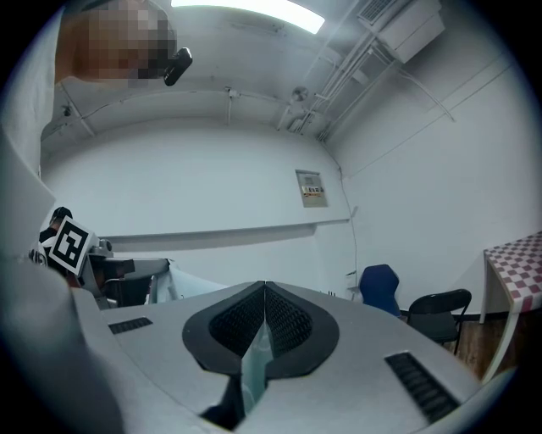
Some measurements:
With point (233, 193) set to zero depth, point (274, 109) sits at 0.7 feet.
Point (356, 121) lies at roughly 4.6 feet from the camera.
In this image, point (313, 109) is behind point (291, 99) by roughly 0.7 feet.
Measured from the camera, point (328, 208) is 5.3 feet away.
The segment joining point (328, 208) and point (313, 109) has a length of 4.7 feet.
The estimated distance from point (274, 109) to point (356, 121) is 4.0 feet.
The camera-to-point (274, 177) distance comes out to 4.7 feet.
